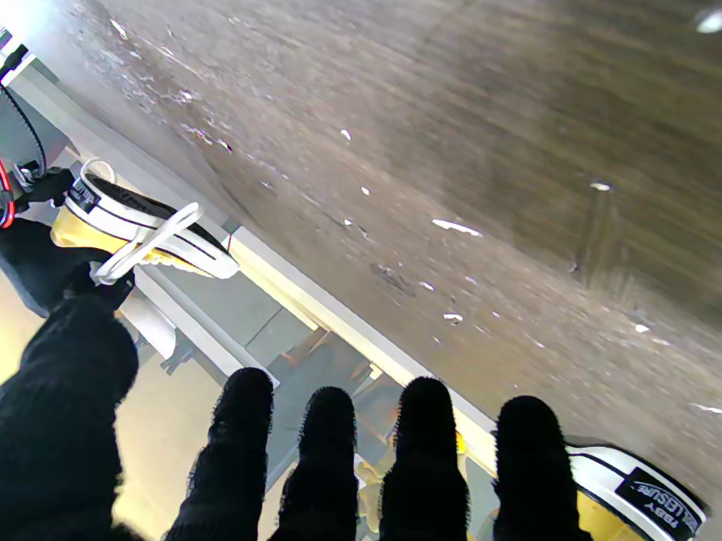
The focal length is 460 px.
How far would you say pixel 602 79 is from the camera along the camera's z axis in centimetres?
8.8

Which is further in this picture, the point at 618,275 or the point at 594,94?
the point at 618,275

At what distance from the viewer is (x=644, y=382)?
0.18 meters

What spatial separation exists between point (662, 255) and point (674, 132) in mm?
38

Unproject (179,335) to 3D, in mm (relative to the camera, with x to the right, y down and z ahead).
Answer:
(-268, 97, 641)

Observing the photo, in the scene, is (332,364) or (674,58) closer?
(674,58)

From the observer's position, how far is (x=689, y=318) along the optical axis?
0.13 m

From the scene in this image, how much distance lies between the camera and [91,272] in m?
0.41

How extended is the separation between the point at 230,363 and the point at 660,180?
1.911ft

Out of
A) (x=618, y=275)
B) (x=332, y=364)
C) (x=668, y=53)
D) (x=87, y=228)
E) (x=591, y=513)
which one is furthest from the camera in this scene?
(x=332, y=364)

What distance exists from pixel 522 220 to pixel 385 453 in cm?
43.7

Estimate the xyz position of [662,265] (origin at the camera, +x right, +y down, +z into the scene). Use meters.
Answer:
(0.071, -0.001, 0.117)

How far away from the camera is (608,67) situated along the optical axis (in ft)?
0.28

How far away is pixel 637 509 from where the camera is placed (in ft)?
0.81

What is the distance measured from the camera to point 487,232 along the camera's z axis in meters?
0.17

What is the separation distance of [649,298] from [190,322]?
616 mm

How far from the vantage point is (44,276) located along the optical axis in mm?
383

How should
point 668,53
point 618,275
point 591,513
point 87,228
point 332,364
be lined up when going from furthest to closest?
point 332,364, point 87,228, point 591,513, point 618,275, point 668,53

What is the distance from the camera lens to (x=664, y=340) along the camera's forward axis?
0.14 m

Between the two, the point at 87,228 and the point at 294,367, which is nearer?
the point at 87,228

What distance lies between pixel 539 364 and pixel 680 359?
0.348 feet

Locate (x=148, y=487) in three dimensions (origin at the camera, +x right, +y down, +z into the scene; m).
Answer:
(-0.280, 0.286, 0.553)

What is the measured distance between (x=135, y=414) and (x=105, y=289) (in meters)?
0.27
